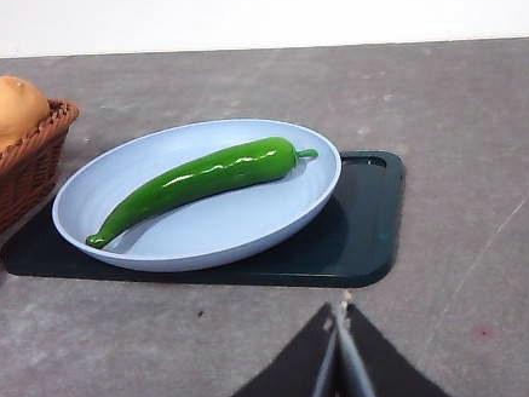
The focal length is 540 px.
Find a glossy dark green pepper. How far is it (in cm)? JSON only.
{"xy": [202, 178], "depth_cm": 39.2}
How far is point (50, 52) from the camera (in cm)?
78.7
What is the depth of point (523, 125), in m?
0.480
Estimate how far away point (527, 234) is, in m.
0.349
